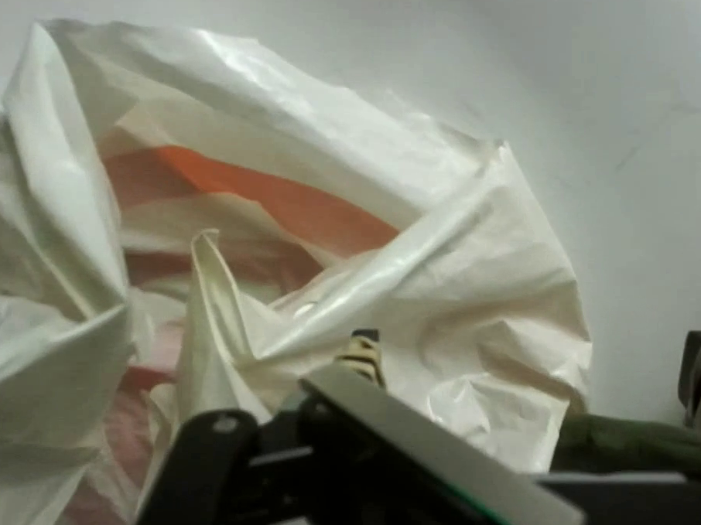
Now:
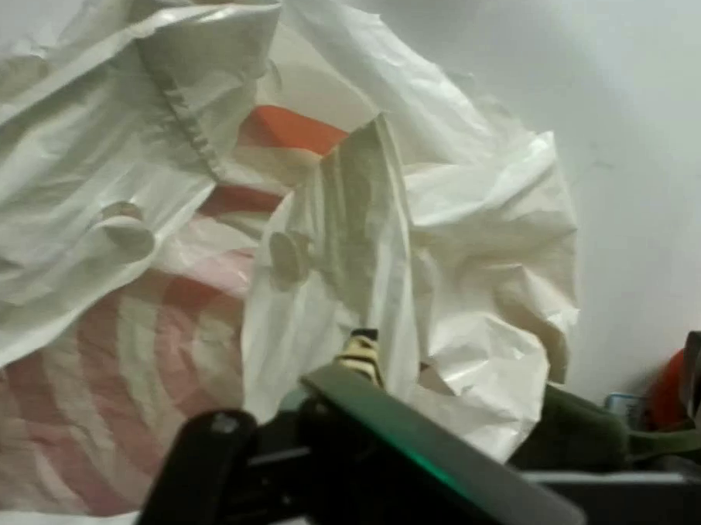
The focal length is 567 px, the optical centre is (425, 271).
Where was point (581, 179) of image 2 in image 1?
[653, 136]
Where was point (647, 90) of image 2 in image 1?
out of view
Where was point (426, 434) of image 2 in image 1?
on the gripper
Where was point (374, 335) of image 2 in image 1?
on the gripper
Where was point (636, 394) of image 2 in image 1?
out of view
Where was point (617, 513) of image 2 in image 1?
on the gripper
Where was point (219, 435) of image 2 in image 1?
on the gripper
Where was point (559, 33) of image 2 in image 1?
out of view
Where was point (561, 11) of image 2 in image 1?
out of view
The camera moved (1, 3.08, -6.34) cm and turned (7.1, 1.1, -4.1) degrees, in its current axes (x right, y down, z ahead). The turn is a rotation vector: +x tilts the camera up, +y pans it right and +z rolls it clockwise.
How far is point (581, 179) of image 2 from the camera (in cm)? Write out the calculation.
Same point in image 1: (653, 136)
Lens distortion: small
With the camera's turn undone = (653, 136) rotated by (-7.1, -1.1, 4.1) degrees = (642, 225)
Parallax in x = 642 - 581 = 61 px
Pixels from centre = 642 - 425 = 217 px
Depth = (focal length * move right - pixels from centre * move ahead) / parallax = (567 * 1 - 217 * (-6.34)) / 61 = (567 - (-1375.78)) / 61 = 1942.78 / 61 = 31.8 cm
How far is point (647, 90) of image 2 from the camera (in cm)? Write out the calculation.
Same point in image 1: out of view, so can't triangulate
Depth ~ 30.5 cm
